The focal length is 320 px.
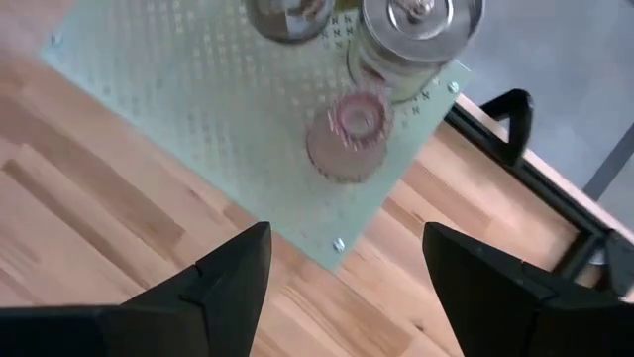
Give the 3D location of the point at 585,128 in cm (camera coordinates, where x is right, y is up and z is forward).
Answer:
(107.2, 19.4, 127.8)

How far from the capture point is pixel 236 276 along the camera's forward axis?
0.240ft

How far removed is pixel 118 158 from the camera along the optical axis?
0.416 metres

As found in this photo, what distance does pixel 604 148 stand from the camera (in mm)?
1271

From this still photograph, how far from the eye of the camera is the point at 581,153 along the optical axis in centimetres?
127.1

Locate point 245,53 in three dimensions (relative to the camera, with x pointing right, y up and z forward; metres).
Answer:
(-0.062, 0.110, 0.288)

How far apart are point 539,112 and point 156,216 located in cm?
143.1

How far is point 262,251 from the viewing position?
9.3cm

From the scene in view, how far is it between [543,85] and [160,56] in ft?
4.833

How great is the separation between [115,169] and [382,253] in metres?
0.358

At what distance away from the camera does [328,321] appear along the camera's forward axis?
0.406 m

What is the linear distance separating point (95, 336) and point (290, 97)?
10.41 inches

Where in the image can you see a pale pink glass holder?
(346, 141)

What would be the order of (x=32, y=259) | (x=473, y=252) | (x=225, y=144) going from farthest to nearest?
(x=32, y=259)
(x=225, y=144)
(x=473, y=252)

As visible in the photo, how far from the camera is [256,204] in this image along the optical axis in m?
0.278

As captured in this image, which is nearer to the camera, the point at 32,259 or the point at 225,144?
the point at 225,144

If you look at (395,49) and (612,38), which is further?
(612,38)

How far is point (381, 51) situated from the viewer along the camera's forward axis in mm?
205
